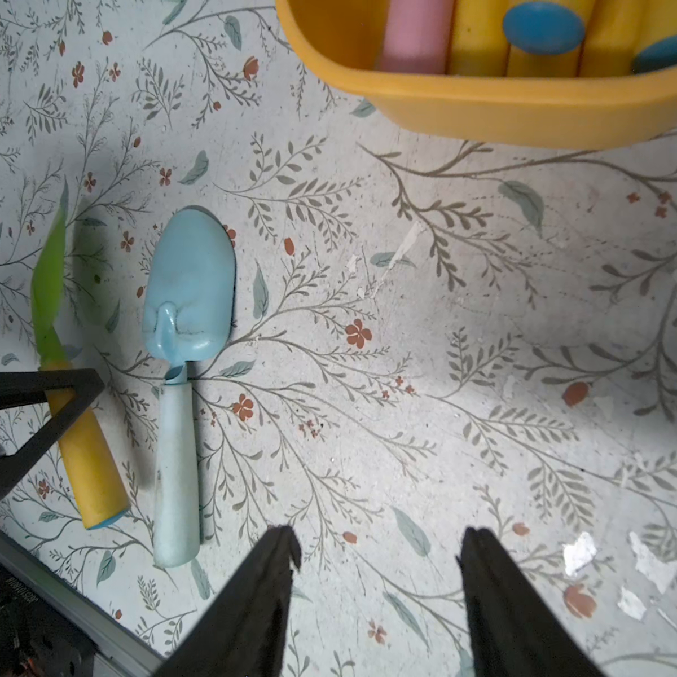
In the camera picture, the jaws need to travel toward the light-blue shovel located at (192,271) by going up.
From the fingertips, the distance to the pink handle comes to 17 centimetres.
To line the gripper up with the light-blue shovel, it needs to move 11 centimetres left.
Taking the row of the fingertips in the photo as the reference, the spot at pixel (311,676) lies below it.
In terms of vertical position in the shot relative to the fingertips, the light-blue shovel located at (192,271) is further up.
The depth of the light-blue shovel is 23 centimetres.
